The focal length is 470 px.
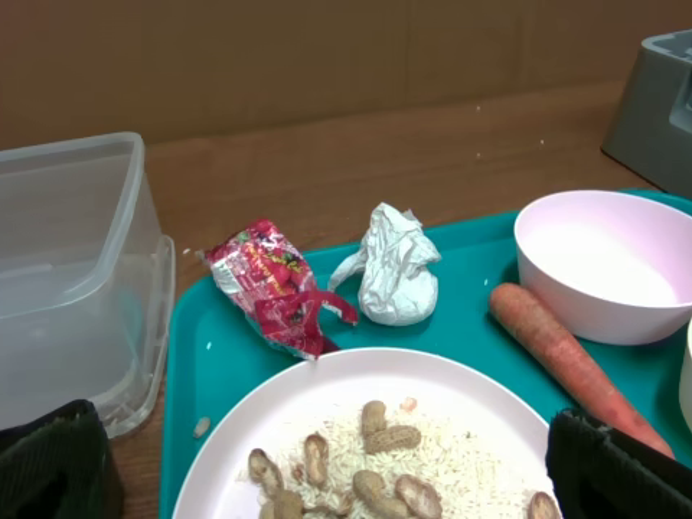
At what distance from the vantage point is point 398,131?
0.558 metres

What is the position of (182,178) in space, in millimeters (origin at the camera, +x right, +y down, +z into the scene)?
(-179, -89, 503)

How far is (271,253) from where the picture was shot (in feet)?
1.095

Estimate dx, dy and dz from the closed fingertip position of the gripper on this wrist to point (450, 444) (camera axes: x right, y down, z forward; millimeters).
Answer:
(57, 60, 143)

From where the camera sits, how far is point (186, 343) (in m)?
0.306

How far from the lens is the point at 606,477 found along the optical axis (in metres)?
0.078

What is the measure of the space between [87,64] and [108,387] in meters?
0.432

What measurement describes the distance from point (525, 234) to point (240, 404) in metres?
0.215

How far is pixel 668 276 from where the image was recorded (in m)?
0.308

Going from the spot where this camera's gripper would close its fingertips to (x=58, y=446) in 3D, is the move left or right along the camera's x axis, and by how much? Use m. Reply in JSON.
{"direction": "left", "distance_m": 0.045}

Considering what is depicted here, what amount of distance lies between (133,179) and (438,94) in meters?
0.444

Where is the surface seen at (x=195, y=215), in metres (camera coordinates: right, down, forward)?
(-0.145, -0.042, 0.444)

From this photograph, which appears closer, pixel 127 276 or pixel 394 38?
pixel 127 276

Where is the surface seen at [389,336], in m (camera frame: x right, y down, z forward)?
(0.028, 0.050, 0.306)

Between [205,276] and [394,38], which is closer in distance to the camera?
[205,276]

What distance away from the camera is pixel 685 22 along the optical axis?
0.610 metres

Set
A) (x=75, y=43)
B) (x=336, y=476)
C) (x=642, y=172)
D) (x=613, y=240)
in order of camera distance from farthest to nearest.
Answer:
(x=75, y=43) → (x=642, y=172) → (x=613, y=240) → (x=336, y=476)

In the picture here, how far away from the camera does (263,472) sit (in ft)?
0.764

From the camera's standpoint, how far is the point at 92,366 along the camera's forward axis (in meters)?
0.233

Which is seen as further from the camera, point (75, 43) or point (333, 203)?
point (75, 43)

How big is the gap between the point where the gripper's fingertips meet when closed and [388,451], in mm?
155

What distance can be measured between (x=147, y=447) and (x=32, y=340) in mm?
89

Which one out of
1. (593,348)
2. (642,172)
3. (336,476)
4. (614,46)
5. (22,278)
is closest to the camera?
(336,476)

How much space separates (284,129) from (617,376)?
1.483ft

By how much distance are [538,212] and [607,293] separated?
70 mm

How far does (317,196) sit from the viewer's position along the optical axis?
0.456 metres

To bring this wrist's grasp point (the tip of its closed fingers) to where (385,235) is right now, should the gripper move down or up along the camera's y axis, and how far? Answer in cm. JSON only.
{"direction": "up", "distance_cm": 4.9}
